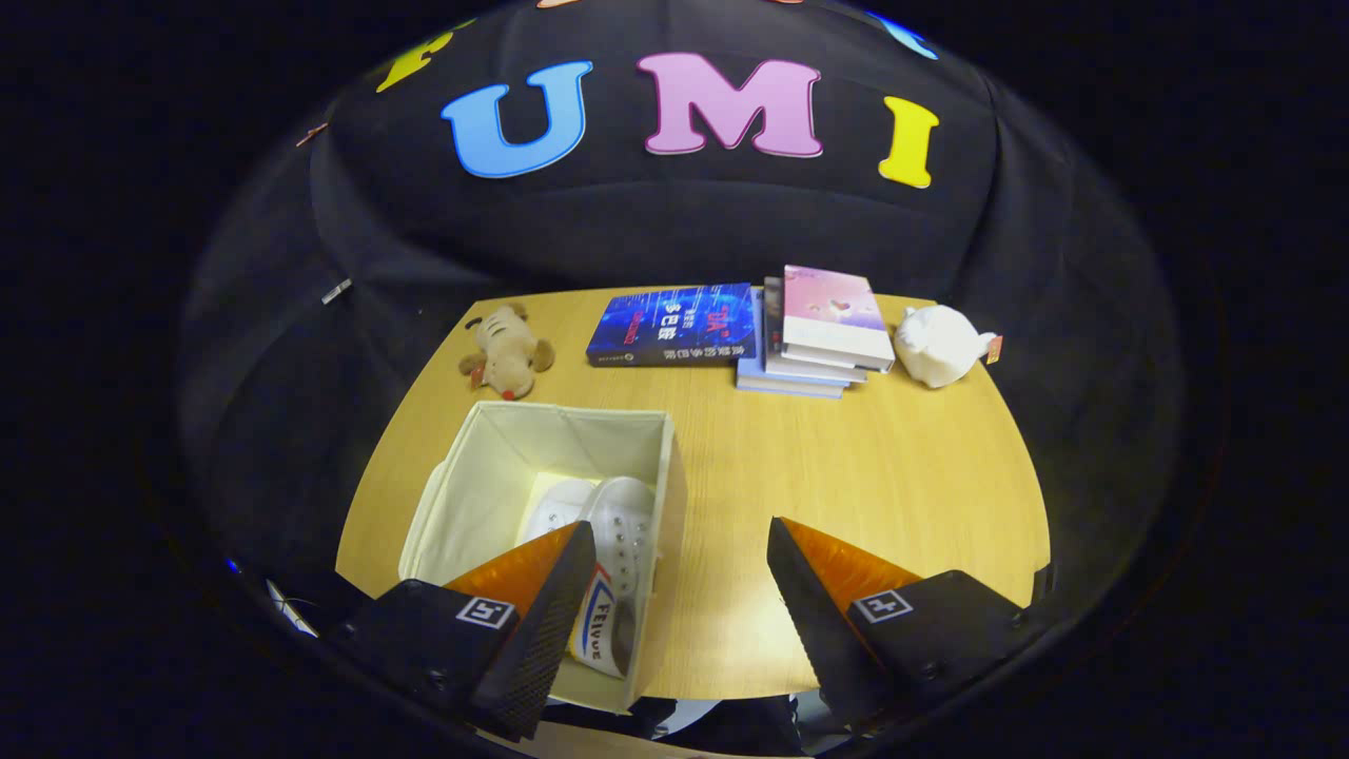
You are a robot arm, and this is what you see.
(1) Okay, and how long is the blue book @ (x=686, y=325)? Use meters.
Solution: 0.262
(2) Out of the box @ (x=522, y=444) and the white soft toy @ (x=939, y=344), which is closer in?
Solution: box
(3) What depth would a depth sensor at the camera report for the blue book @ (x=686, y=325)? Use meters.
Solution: 0.534
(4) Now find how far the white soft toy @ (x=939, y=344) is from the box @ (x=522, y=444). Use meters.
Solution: 0.602
